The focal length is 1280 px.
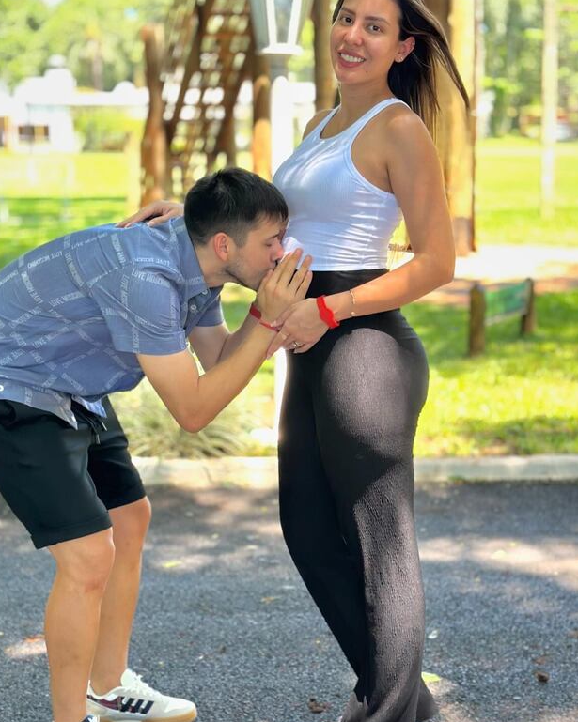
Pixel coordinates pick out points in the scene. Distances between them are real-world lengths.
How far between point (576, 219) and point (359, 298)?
17.8m

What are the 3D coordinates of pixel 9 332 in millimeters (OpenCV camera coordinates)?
(-702, -71, 3210)

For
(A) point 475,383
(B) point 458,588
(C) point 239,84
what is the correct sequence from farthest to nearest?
1. (C) point 239,84
2. (A) point 475,383
3. (B) point 458,588

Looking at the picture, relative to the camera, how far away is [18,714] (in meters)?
3.94

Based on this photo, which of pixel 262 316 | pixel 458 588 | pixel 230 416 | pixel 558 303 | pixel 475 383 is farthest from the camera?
pixel 558 303

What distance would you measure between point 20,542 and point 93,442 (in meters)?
2.48

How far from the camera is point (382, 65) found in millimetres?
3192

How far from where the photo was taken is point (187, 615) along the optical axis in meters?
4.82

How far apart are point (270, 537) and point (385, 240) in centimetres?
282

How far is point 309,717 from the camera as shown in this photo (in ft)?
12.8

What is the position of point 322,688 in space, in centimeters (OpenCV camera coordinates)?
(11, 107, 412)

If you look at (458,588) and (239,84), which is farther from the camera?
(239,84)

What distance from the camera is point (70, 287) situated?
314 centimetres

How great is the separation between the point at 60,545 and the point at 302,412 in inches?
28.3

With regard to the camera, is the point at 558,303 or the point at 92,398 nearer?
the point at 92,398

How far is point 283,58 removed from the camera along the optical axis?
21.9 ft

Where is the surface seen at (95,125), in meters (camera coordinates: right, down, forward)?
(-10.80, -13.15, 71.43)

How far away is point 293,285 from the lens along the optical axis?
308cm

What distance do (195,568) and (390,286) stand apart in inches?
101

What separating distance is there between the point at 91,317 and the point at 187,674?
62.3 inches

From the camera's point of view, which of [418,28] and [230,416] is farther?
[230,416]

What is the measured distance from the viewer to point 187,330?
10.9 feet

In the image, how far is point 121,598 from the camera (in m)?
3.68
